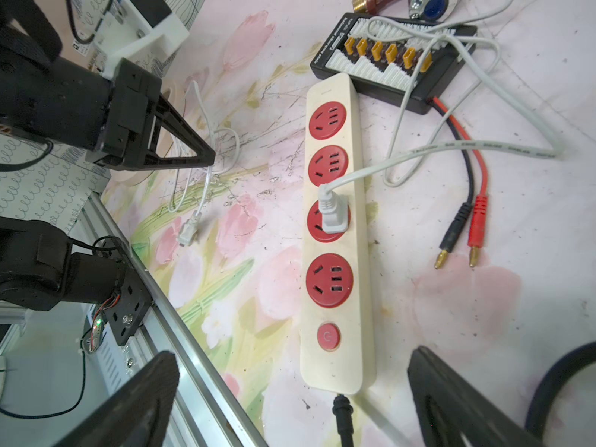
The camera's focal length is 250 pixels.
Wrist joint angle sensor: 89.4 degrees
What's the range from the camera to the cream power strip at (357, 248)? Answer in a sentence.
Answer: The distance from the camera to the cream power strip at (357, 248) is 185 millimeters.
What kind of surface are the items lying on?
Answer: They are lying on a pale surface with a floral pattern.
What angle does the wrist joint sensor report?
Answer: The wrist joint sensor reports 89.4 degrees.
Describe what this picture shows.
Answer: A cream power strip with red sockets and a white plug in one of them lies near a black connector board and assorted cables, with black robot parts at the left.
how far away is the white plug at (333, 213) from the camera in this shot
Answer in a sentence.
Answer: The range from the camera to the white plug at (333, 213) is 181 millimeters.
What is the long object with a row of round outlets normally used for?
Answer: It is used to supply mains power to several devices at once.
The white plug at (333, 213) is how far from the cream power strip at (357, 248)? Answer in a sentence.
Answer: The vector from the cream power strip at (357, 248) to the white plug at (333, 213) has a length of 30 millimeters.
